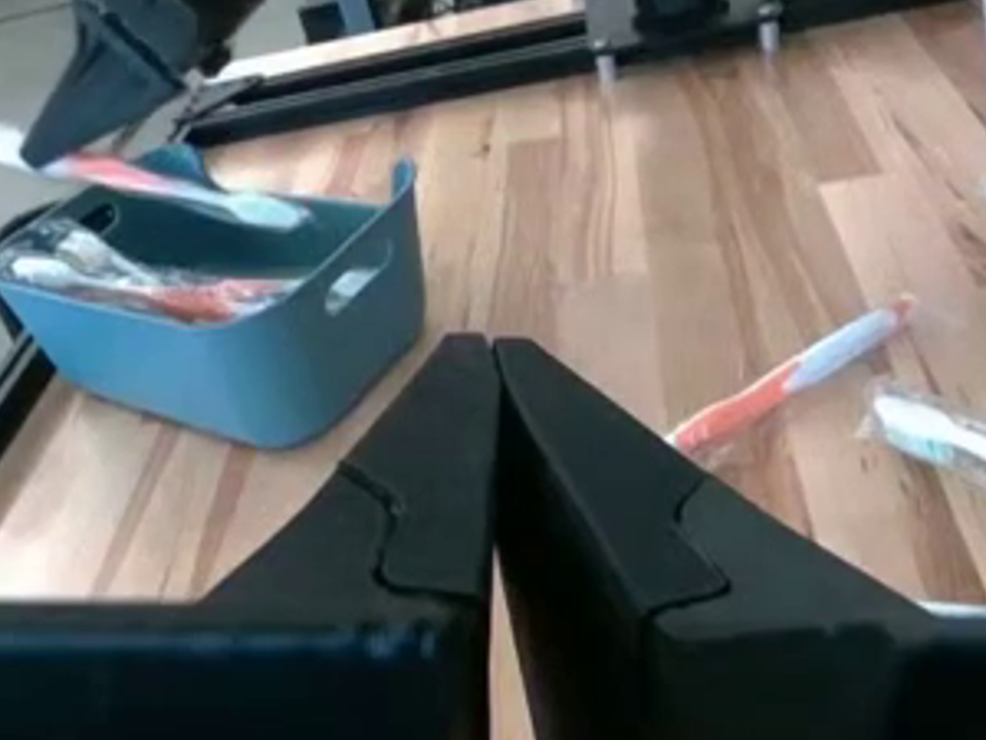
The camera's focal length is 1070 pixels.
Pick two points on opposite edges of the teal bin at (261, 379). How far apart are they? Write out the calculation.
Actual span ≈ 19.2 cm
Edge pixels: (29, 331), (422, 297)
Span in the image = √((422 − 29)² + (331 − 297)²) = 394 px
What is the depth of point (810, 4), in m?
0.697
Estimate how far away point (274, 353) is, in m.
0.437
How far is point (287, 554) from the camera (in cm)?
6.4
